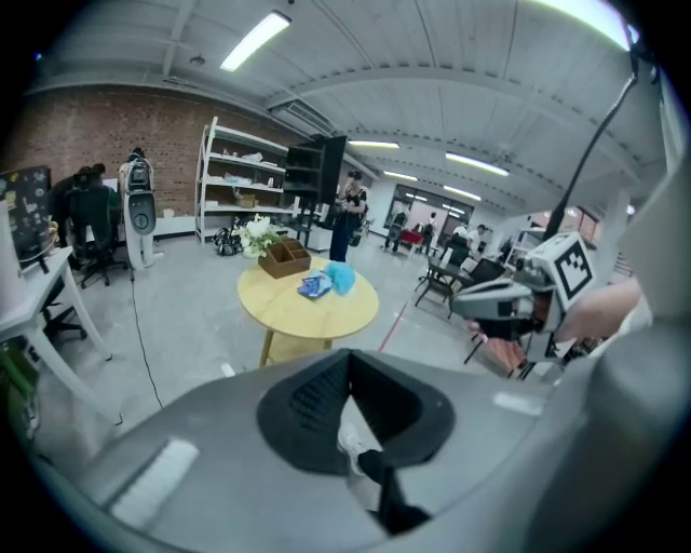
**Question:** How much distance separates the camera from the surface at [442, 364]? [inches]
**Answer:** The surface at [442, 364] sits about 51in away.

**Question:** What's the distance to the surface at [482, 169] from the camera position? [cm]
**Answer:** That's 289cm.

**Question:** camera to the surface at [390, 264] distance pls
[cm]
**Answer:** It's 373cm away.

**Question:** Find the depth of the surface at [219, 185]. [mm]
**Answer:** 2259mm from the camera.

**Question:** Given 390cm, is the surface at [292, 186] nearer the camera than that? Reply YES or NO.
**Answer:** YES

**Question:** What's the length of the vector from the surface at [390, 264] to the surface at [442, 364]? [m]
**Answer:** It's about 2.64m.

